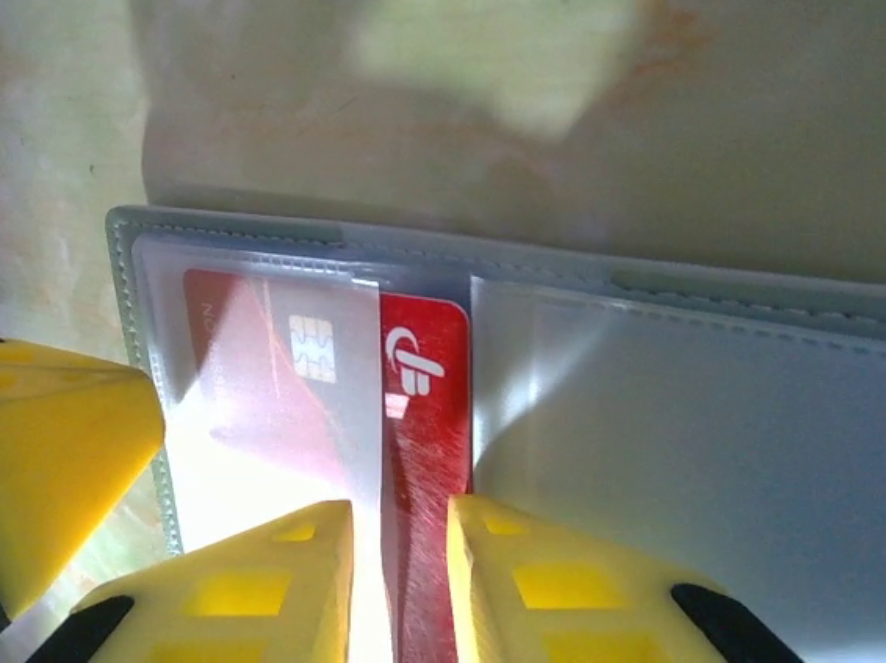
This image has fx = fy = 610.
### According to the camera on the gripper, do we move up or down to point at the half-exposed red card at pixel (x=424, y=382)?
up

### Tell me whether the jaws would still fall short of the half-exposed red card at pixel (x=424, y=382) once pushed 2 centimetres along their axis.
no

